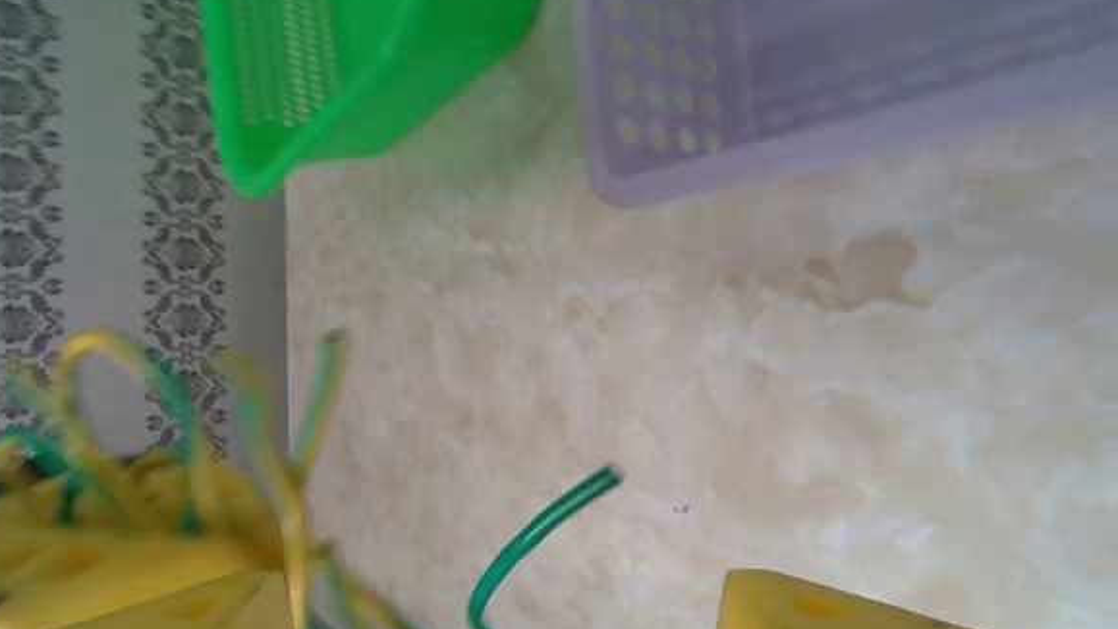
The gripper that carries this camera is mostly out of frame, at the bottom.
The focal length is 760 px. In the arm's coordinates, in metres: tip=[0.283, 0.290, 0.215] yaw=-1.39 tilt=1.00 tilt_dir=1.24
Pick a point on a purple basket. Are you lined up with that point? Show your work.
Purple basket: at (794, 12)
Spot straight below the gripper: (1076, 429)
Gap right in the picture ≈ -0.088 m
Gap up in the picture ≈ 0.145 m
Picture right, in the arm's axes = (cos(yaw), sin(yaw)) = (cos(-1.39), sin(-1.39)) = (0.180, -0.984)
Picture up, in the arm's axes = (-sin(yaw), cos(yaw)) = (0.984, 0.180)
Move = gap right × picture right + gap up × picture up = -0.088 × (0.180, -0.984) + 0.145 × (0.984, 0.180) = (0.127, 0.113) m
New position = tip + move = (0.283, 0.290) + (0.127, 0.113) = (0.410, 0.403) m
Length of the move = √(0.127² + 0.113²) = 0.170 m
Lined up (within 0.02 m)? 0.170 ≥ 0.02, so no
